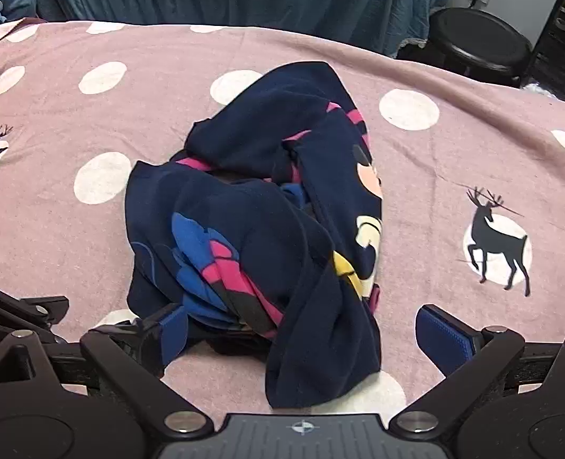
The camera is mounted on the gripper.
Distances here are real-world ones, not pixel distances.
> What's the straight distance from the spot at pixel [202, 14] over to the spot at pixel [159, 175]?
85.2 centimetres
> Length of the straight line joining the spot at pixel [373, 129] and the black stool at [483, 40]?
80.3 centimetres
> How far apart are the spot at pixel [428, 46] and the spot at pixel [382, 320] in real space, point to point?
90.7 centimetres
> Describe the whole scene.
A crumpled dark navy piece of clothing or cloth with pink, blue and yellow details lies on a pink sheet with pale dots and a dark deer print. Black gripper parts with blue pads show along the bottom edge. A round black seat and some dark teal fabric are visible at the top.
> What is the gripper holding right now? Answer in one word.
Nothing
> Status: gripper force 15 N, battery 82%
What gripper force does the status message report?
The reported gripper force is 15 N.
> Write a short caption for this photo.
Crumpled garment on a patterned sheet
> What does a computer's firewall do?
Filters network traffic
> Is distance camera to the spot at pixel [202, 14] smaller than 50 centimetres?
no
